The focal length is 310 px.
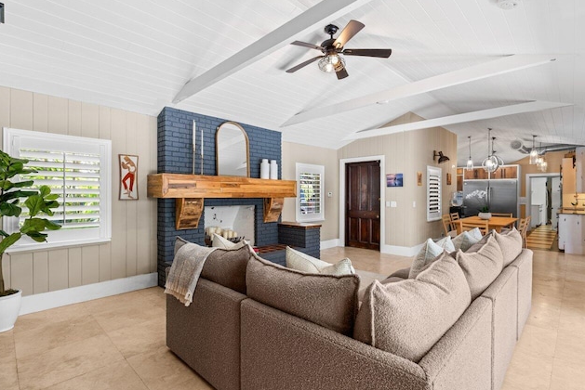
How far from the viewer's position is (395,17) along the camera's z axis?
286 cm

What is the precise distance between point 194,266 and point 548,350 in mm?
2841

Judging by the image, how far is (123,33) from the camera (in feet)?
9.84

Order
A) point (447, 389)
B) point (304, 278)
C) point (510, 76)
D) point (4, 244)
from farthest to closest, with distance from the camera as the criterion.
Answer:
point (510, 76) → point (4, 244) → point (304, 278) → point (447, 389)

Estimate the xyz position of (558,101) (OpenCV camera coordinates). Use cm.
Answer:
(365, -128, 424)

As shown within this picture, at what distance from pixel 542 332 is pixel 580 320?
2.04 feet

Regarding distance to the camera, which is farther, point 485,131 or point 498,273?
point 485,131

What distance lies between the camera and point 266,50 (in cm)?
280

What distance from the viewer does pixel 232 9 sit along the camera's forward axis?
2999 millimetres

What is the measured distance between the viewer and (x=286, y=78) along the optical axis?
432 cm

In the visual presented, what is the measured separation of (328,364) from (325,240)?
19.3ft

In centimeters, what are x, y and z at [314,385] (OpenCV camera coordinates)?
(9, 79, 128)

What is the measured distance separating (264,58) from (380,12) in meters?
1.50

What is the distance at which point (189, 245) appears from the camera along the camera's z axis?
7.84 feet

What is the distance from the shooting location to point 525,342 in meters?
2.62

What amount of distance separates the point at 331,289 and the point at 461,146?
32.7 ft

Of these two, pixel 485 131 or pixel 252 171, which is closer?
pixel 252 171

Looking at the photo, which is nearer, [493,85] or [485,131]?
[493,85]

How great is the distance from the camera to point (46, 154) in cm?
340

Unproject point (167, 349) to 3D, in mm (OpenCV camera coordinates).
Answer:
(-1016, 1262, 2515)

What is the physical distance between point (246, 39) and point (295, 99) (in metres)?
1.59

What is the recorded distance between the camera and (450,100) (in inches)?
221

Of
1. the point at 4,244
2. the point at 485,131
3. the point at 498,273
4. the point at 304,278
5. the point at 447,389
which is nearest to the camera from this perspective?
the point at 447,389
